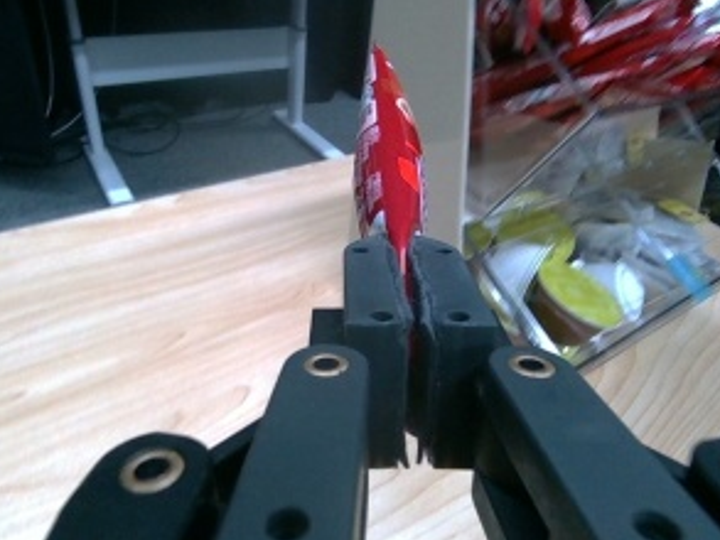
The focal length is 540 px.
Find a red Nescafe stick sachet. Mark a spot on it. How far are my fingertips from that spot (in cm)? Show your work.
Where the fingertips would meet: at (389, 286), depth ≈ 11.4 cm
Red Nescafe stick sachet: at (389, 155), depth ≈ 13.8 cm
Ahead = object depth - fingertip depth = 13.8 - 11.4 = 2.4 cm
Right of the fingertips ≈ 0.2 cm
Down from the fingertips ≈ -3.2 cm
Distance = sqrt(ahead^2 + right^2 + down^2) = sqrt(2.4^2 + 0.2^2 + (-3.2)^2) = 4.0 cm
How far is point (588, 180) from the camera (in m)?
0.331
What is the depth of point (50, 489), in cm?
27.0
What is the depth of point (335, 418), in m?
0.060
